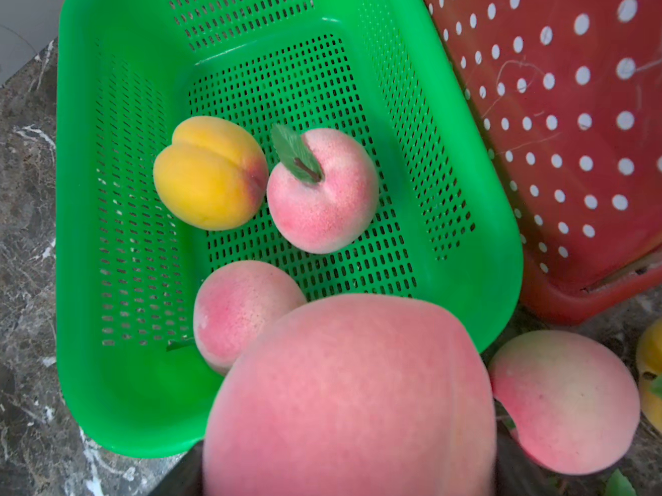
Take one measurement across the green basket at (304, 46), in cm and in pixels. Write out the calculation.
True size: about 27.5 cm
Opposite edges: (57, 210), (510, 210)
Apparent size = 510 - 57 = 453 px
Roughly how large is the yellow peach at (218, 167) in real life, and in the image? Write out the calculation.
True size: about 7.8 cm
Opposite edges: (183, 221), (243, 129)
Apparent size = sqrt((243 - 183)^2 + (221 - 129)^2) = 110 px
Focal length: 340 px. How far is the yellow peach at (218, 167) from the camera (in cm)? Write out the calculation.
Distance from the camera = focal length * true size / apparent size = 340 * 7.8 / 110 = 24.1 cm
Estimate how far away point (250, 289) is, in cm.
21.0
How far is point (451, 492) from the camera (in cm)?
6.9
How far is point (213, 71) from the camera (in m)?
0.356
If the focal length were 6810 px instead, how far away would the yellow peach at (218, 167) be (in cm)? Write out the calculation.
Distance from the camera = focal length * true size / apparent size = 6810 * 7.8 / 110 = 482.9 cm
